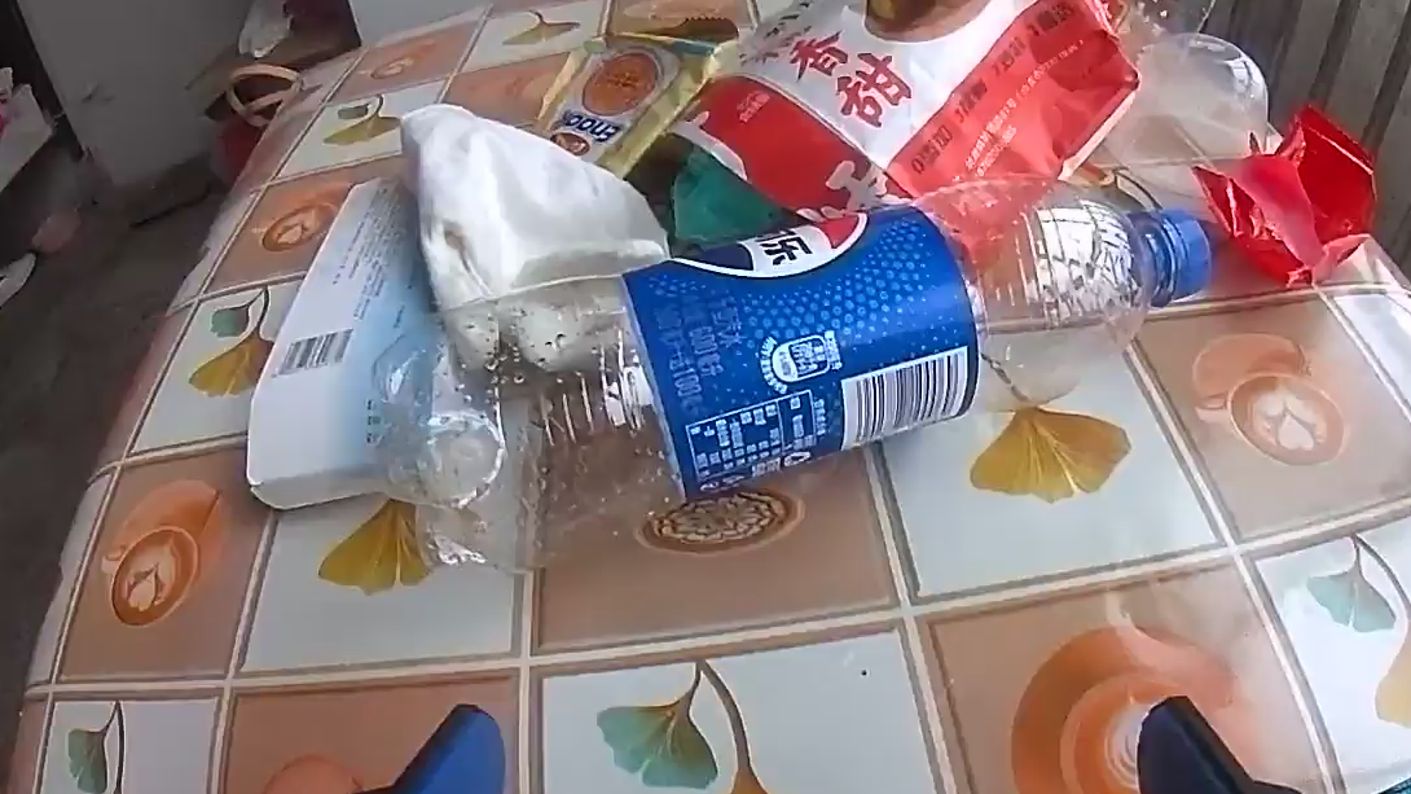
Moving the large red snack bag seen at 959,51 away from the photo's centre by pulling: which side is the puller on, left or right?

right

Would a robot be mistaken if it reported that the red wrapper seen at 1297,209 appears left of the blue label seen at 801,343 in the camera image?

yes

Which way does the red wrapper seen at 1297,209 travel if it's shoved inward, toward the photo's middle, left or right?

left

